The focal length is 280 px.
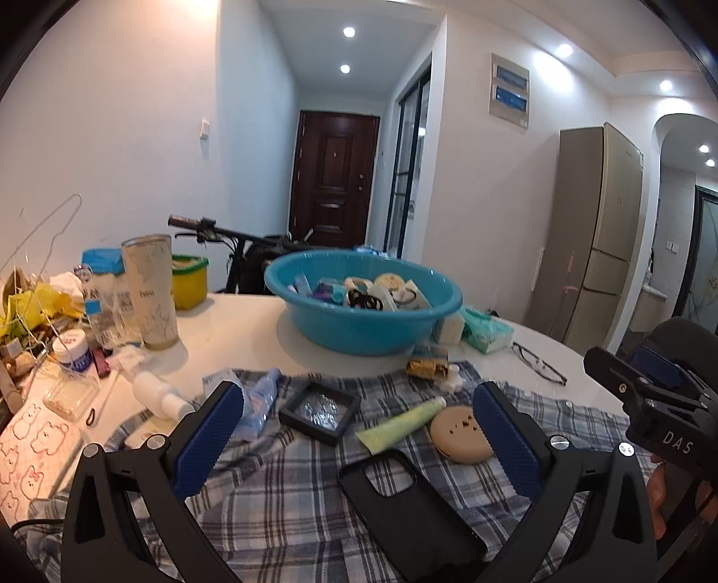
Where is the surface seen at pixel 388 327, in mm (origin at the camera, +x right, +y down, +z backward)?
(40, 33, -365)

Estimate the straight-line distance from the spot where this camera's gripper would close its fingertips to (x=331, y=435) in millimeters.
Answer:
153

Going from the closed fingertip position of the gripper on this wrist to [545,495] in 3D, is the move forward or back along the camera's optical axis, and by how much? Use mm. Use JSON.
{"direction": "back", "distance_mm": 87}

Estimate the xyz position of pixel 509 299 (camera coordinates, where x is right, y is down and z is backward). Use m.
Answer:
(1.105, -0.023, -1.811)

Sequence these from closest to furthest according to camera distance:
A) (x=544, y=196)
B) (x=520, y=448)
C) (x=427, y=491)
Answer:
(x=520, y=448)
(x=427, y=491)
(x=544, y=196)

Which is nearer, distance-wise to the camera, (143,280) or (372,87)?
(143,280)

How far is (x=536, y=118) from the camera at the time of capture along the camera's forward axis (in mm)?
1275

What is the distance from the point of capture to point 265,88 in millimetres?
1686

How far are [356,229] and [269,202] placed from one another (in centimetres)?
177.5

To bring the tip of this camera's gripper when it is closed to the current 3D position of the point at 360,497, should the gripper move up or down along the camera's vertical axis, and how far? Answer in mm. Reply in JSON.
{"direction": "down", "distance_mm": 136}

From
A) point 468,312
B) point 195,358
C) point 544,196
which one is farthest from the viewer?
point 544,196

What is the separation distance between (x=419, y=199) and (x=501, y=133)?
741 millimetres

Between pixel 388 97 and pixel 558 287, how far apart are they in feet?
10.974

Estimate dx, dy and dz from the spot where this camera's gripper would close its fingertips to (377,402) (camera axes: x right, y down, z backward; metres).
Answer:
(0.023, 0.086, -0.189)

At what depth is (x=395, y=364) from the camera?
410mm

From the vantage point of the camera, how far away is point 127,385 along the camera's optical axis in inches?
10.19

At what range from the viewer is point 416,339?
0.425 m

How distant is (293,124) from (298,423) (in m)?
3.922

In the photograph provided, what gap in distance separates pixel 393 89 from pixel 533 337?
357.1 cm

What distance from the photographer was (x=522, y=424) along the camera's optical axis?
0.076 m

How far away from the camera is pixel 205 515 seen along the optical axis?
14.8cm

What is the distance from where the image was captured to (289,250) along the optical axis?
0.855 m

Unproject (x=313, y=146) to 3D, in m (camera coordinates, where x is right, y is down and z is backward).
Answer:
(-0.679, -2.330, -3.616)

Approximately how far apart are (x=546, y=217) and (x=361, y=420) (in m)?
1.993

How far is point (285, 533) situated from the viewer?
0.156 meters

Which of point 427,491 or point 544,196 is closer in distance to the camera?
point 427,491

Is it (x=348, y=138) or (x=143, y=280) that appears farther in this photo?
(x=348, y=138)
